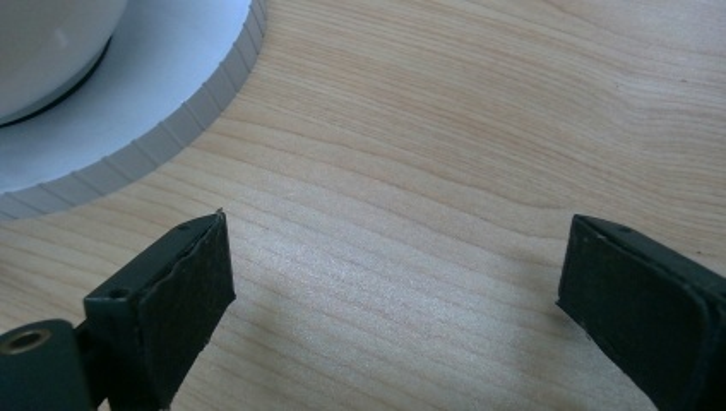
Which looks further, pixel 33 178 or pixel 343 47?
pixel 343 47

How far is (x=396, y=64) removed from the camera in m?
0.144

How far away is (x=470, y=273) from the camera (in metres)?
0.110

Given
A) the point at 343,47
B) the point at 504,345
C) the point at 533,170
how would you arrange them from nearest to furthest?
the point at 504,345 → the point at 533,170 → the point at 343,47

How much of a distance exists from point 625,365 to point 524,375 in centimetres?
3.0

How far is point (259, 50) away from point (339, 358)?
121 mm

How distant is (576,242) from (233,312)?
0.092 meters

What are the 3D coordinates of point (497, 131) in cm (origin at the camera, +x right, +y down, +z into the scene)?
(4.7, -2.6, 12.9)

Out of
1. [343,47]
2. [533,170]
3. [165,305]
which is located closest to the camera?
[165,305]

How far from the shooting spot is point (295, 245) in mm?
116

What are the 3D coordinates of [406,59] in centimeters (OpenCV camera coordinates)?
(1.7, -5.7, 14.5)

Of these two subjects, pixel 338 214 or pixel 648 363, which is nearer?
pixel 648 363

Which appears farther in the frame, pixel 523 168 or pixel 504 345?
pixel 523 168

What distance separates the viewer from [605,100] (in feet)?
0.433

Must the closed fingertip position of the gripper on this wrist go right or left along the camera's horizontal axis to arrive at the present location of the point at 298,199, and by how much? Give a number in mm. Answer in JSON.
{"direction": "left", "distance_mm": 30}

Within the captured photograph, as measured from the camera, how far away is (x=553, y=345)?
10.0 cm

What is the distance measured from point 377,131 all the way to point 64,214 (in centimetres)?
11.0

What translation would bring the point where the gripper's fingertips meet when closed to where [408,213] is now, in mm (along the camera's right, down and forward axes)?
(6, -4, 6)

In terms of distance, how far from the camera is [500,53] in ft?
0.471

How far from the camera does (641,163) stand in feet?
0.396

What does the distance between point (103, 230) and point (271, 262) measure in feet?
0.192

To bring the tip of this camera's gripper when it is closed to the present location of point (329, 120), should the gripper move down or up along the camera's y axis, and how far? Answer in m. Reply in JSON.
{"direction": "up", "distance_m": 0.037}

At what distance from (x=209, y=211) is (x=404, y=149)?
0.069 meters

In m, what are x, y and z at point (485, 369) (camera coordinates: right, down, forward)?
(0.033, 0.044, 0.099)

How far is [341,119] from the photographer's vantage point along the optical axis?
0.135 metres

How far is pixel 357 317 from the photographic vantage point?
0.347 ft

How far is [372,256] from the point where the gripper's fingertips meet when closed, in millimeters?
11
